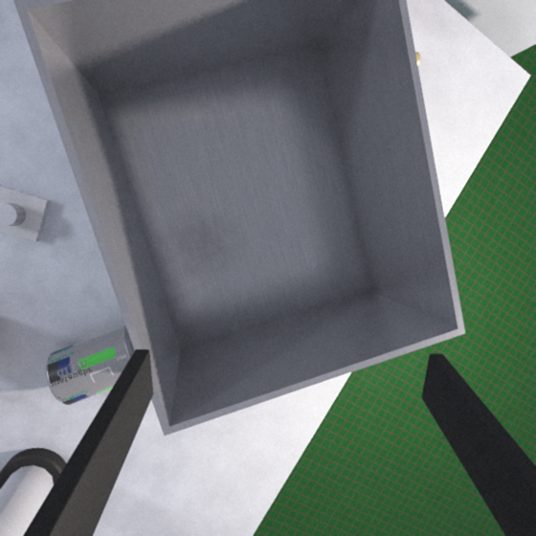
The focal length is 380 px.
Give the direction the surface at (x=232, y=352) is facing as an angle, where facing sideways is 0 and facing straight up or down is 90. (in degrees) 0
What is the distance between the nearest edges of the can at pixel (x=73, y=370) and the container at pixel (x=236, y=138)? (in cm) 3.9
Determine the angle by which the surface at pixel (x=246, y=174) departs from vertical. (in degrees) 90
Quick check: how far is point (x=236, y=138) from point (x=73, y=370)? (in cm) 37.9
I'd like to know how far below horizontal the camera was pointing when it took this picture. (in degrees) 77
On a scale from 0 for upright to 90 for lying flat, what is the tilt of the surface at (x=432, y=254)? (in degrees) 0
